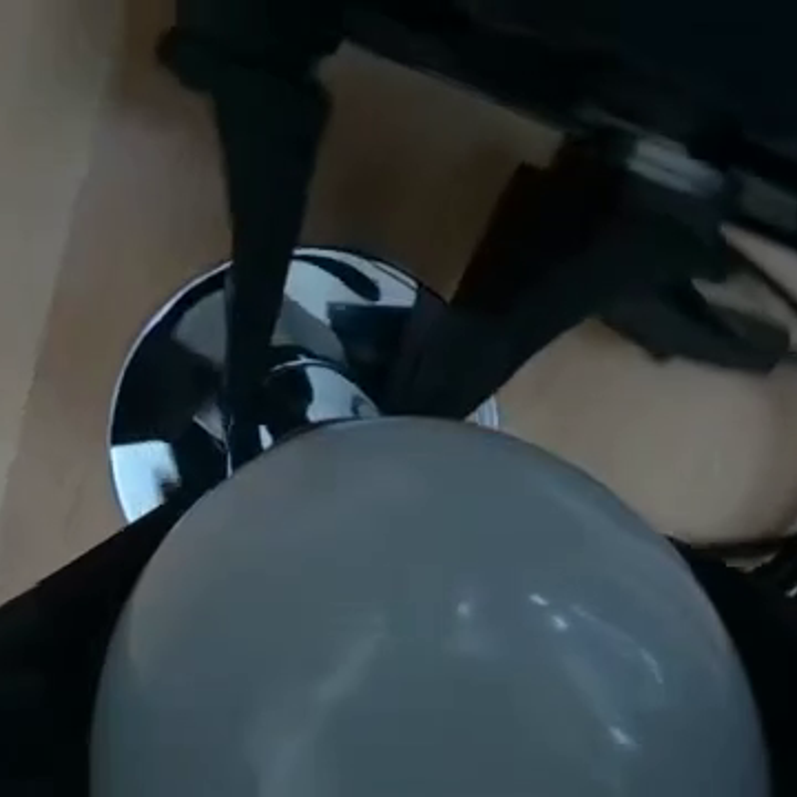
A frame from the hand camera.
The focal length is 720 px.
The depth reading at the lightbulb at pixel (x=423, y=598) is six centimetres.
